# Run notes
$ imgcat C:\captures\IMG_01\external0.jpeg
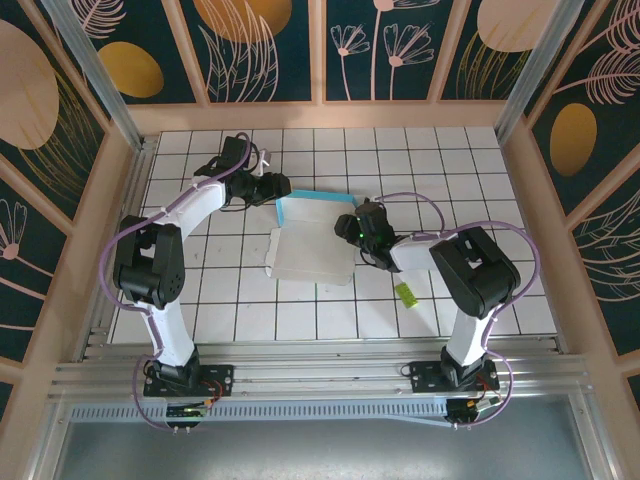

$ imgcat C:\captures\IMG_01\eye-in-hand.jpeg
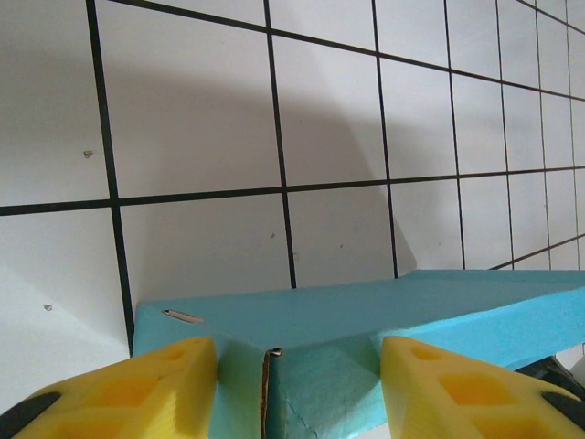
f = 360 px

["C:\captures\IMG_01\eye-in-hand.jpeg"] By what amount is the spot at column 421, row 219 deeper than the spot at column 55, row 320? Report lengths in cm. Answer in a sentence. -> The spot at column 421, row 219 is more remote from the camera than the spot at column 55, row 320 by 15.1 cm.
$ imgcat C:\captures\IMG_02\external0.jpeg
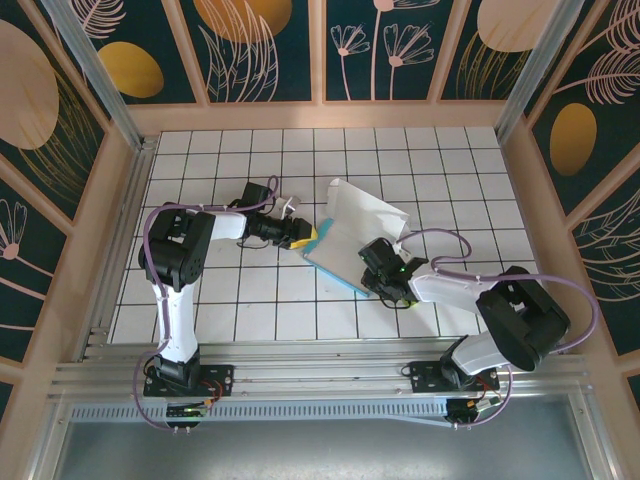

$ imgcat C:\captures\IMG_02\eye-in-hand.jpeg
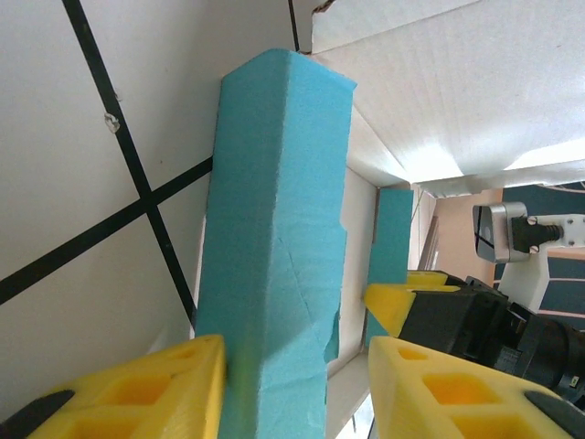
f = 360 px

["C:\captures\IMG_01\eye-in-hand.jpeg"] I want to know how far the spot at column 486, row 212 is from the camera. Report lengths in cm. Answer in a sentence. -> The z-distance from the camera to the spot at column 486, row 212 is 37.4 cm.
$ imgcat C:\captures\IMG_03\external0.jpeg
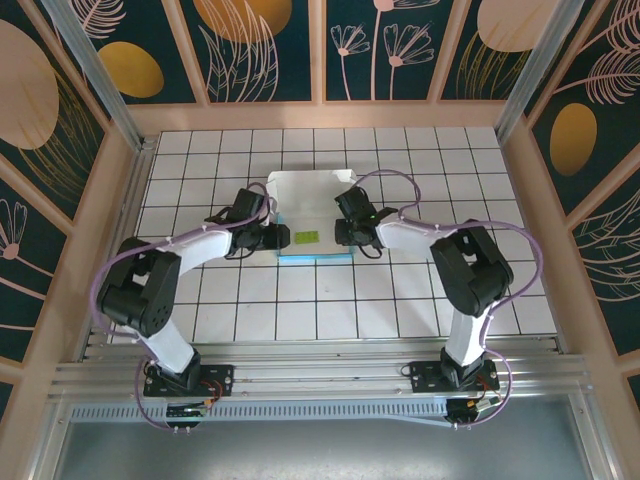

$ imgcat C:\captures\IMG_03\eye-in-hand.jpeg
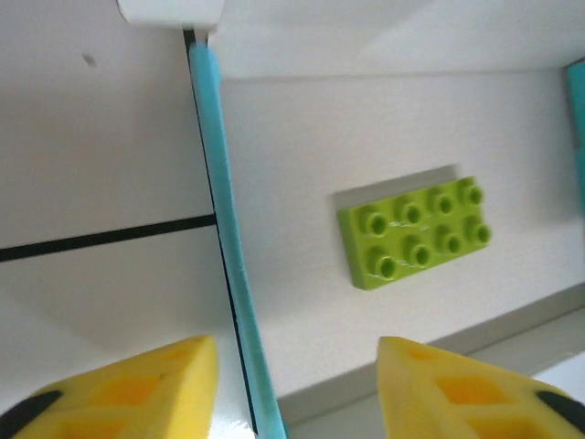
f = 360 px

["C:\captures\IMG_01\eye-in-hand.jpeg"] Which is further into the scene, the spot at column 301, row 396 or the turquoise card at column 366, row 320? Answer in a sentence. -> Of the spot at column 301, row 396 and the turquoise card at column 366, row 320, the one farther from the camera is the turquoise card at column 366, row 320.
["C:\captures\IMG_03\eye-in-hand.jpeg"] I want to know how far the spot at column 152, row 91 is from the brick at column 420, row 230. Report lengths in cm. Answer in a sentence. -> The estimated distance from the brick at column 420, row 230 to the spot at column 152, row 91 is 11.3 cm.
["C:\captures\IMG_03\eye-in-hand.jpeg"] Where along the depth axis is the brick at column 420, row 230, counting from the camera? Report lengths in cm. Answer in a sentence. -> From where the picture was taken, the brick at column 420, row 230 is about 14.5 cm away.
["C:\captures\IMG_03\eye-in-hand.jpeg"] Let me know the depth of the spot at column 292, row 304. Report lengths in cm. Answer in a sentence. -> From where the picture was taken, the spot at column 292, row 304 is about 13.7 cm away.
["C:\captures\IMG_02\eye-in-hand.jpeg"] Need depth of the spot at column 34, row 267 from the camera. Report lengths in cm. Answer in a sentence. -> The range from the camera to the spot at column 34, row 267 is 7.0 cm.
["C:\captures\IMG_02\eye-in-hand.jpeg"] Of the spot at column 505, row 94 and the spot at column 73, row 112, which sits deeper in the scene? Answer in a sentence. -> Checking the spot at column 505, row 94 against the spot at column 73, row 112, the farther from the camera turns out to be the spot at column 505, row 94.
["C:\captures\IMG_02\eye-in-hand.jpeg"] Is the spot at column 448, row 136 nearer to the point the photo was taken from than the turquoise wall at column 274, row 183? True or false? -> false
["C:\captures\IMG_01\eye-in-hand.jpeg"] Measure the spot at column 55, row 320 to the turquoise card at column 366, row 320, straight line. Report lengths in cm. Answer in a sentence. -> Going straight from the spot at column 55, row 320 to the turquoise card at column 366, row 320 covers 13.9 cm.
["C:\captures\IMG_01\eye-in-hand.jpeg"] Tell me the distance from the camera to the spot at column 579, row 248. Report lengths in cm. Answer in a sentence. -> The z-distance from the camera to the spot at column 579, row 248 is 52.4 cm.
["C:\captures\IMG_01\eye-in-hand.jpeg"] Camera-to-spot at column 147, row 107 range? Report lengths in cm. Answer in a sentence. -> From the lens, the spot at column 147, row 107 is about 18.5 cm away.
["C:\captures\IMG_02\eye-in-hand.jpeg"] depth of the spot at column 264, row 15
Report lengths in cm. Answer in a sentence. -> The camera depth at the spot at column 264, row 15 is 13.4 cm.
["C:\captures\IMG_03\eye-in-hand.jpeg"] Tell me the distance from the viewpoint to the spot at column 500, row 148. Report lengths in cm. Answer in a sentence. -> The z-distance from the camera to the spot at column 500, row 148 is 17.8 cm.
